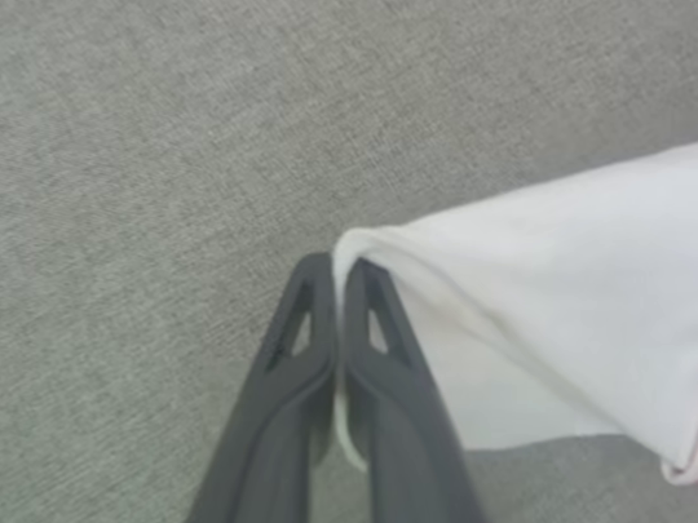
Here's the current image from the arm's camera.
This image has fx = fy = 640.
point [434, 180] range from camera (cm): 17.6
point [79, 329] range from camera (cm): 16.4
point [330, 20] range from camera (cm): 19.0
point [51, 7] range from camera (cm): 19.3
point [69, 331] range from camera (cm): 16.4
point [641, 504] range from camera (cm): 15.8
